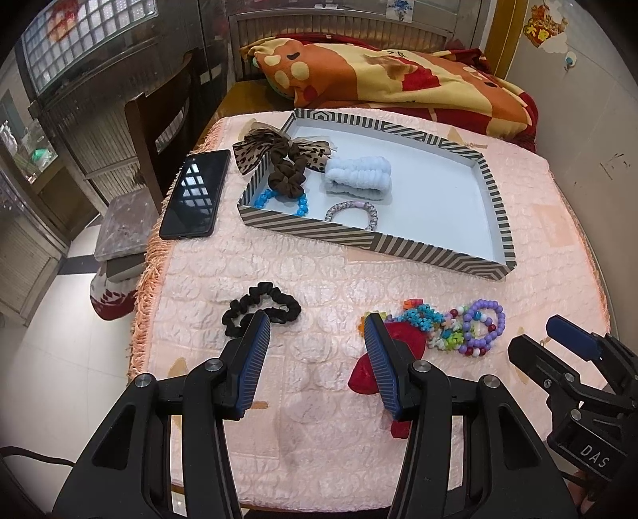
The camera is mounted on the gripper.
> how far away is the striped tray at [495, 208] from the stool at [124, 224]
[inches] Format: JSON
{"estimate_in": 36.4}
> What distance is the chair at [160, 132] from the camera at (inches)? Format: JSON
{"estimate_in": 13.5}
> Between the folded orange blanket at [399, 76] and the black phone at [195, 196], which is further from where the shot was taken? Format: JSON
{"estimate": "folded orange blanket"}
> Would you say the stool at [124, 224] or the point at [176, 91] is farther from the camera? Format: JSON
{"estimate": "stool at [124, 224]"}
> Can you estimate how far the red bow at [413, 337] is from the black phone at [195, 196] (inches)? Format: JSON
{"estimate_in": 11.8}
